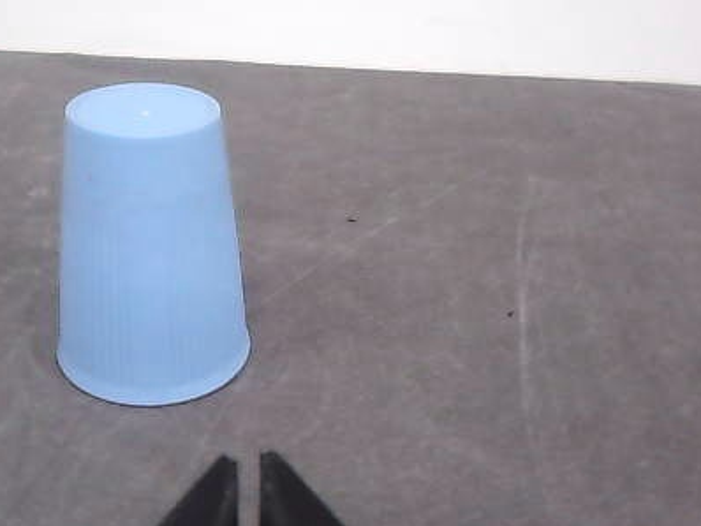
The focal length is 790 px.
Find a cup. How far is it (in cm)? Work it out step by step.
Location: (152, 292)
Opposite edges: (153, 83), (153, 405)
Span in the image = 405 − 83 = 322 px
Real span ≈ 12.5 cm
Depth = focal length × real span ÷ span in the image = 790 × 12.5 ÷ 322 = 30.7 cm
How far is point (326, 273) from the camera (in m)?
0.41
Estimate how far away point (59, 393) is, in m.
0.32
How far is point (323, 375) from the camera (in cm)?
33.7
